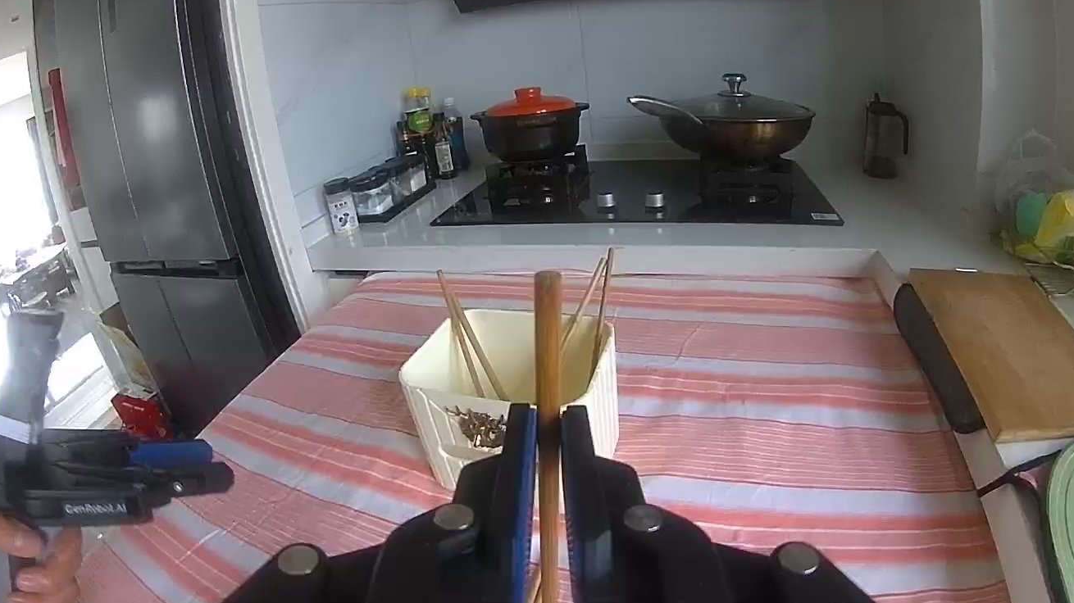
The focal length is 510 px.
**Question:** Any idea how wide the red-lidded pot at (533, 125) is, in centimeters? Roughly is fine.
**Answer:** I'd say 20 cm.

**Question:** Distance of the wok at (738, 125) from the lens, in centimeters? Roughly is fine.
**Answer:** The camera is 80 cm from the wok at (738, 125).

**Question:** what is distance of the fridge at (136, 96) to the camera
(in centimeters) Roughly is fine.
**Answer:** I'd estimate 84 cm.

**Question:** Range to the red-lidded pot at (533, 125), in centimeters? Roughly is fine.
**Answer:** Its depth is about 96 cm.

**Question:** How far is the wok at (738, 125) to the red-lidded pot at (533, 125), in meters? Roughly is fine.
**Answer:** approx 0.40 m

